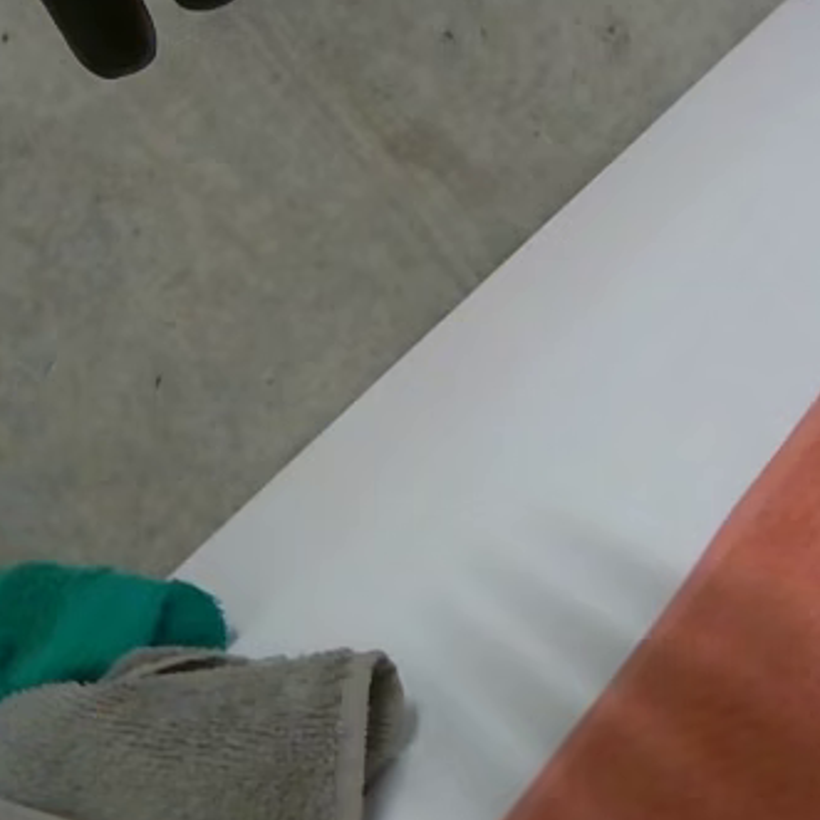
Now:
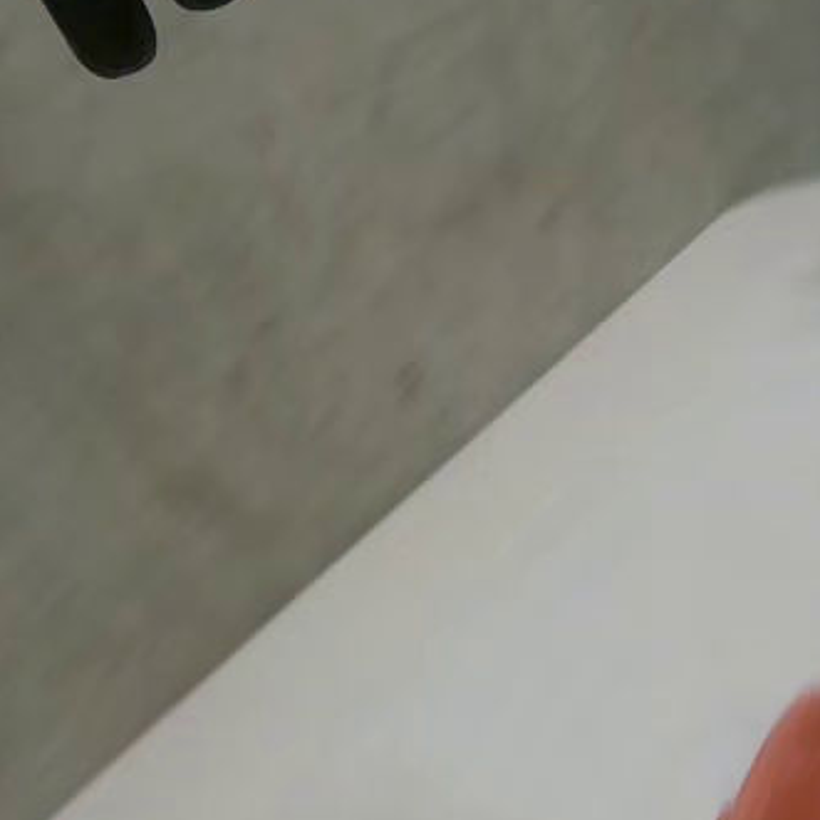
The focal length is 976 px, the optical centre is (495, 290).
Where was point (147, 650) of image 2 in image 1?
[395, 287]
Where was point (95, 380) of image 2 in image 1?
[321, 43]
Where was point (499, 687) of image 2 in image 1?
[719, 257]
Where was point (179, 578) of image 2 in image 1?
[416, 225]
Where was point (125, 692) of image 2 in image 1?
[380, 323]
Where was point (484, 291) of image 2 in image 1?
out of view
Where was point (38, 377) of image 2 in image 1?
[271, 42]
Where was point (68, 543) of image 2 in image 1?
[316, 192]
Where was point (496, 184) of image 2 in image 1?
out of view
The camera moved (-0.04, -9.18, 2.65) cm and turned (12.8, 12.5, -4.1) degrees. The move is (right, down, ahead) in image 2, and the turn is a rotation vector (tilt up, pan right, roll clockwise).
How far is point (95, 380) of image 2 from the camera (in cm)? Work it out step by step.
Match in image 1: (321, 43)
Lens distortion: small
Corrected for the turn = (321, 43) rotated by (-12.8, -12.5, 4.1) degrees = (109, 239)
Disparity in y = 239 - 380 = -141 px
Pixels from centre = 239 - 290 = -51 px
Depth = (focal length · move down - pixels from centre · move ahead) / disparity = (976 · (-9.18) - (-51) · 2.65) / (-141) = (-8959.68 - (-135.15)) / (-141) = -8824.53 / (-141) = 62.6 cm
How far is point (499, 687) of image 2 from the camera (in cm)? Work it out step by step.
Match in image 1: (719, 257)
Lens distortion: small
Corrected for the turn = (719, 257) rotated by (-12.8, -12.5, 4.1) degrees = (498, 485)
Disparity in y = 485 - 687 = -202 px
Pixels from centre = 485 - 290 = 195 px
Depth = (focal length · move down - pixels from centre · move ahead) / disparity = (976 · (-9.18) - 195 · 2.65) / (-202) = (-8959.68 - 516.75) / (-202) = -9476.43 / (-202) = 46.9 cm
